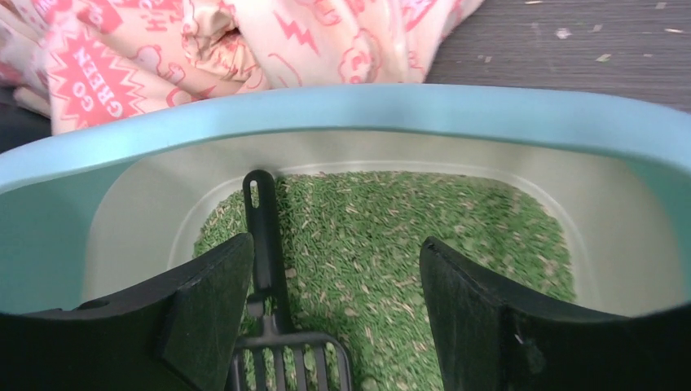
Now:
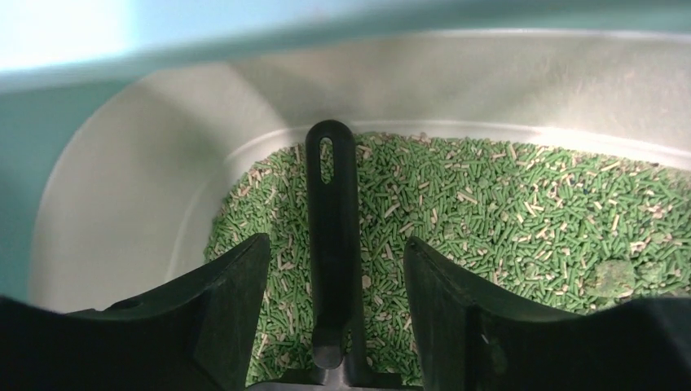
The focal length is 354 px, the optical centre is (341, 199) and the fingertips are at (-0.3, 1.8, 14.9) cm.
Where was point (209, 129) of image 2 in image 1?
[185, 183]
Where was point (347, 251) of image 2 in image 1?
[272, 249]
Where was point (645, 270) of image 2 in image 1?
[464, 243]
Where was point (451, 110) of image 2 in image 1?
[338, 156]
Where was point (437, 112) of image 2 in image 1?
[329, 158]
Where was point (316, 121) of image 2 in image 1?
[249, 171]
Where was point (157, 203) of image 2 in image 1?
[156, 230]
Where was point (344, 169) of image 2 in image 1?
[268, 199]
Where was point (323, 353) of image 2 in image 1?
[254, 309]
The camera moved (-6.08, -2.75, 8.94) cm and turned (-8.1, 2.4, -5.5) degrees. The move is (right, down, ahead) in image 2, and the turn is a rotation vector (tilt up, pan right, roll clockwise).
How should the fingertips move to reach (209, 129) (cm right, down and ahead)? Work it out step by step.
Same point in image 1: (185, 183)
Lens distortion: small
Without the rotation = (185, 183) rotated by (8.1, -2.4, 5.5) degrees = (168, 115)
Shift in x = 168 − 209 = -41 px
Pixels from centre = 168 − 341 = -173 px
Depth = (focal length × move right − pixels from centre × move ahead) ÷ shift = (354 × (-6.08) − (-173) × 8.94) ÷ (-41) = (-2152.32 − (-1546.62)) ÷ (-41) = -605.7 ÷ (-41) = 14.8 cm
Right of the camera = (x − centre x) × depth ÷ focal length = (209 − 341) × 14.8 ÷ 354 = -5.5 cm
Down from the camera = (y − centre y) × depth ÷ focal length = (129 − 199) × 14.8 ÷ 354 = -2.9 cm
Offset = (right, down, depth) − fingertips = (-5.5, -2.9, 14.8) − (-0.3, 1.8, 14.9) = (-5.2, -4.7, -0.1) cm
If I closed now, would that point be between the fingertips? no
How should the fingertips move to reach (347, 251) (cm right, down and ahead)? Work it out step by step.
Same point in image 1: (272, 249)
Lens distortion: small
Without the rotation = (272, 249) rotated by (8.1, -2.4, 5.5) degrees = (255, 191)
Shift in x = 255 − 347 = -92 px
Pixels from centre = 255 − 341 = -86 px
Depth = (focal length × move right − pixels from centre × move ahead) ÷ shift = (354 × (-6.08) − (-86) × 8.94) ÷ (-92) = (-2152.32 − (-768.84)) ÷ (-92) = -1383.48 ÷ (-92) = 15.0 cm
Right of the camera = (x − centre x) × depth ÷ focal length = (347 − 341) × 15.0 ÷ 354 = 0.3 cm
Down from the camera = (y − centre y) × depth ÷ focal length = (251 − 199) × 15.0 ÷ 354 = 2.2 cm
Offset = (right, down, depth) − fingertips = (0.3, 2.2, 15.0) − (-0.3, 1.8, 14.9) = (0.6, 0.4, 0.1) cm
If I closed now, would that point be between the fingertips? yes
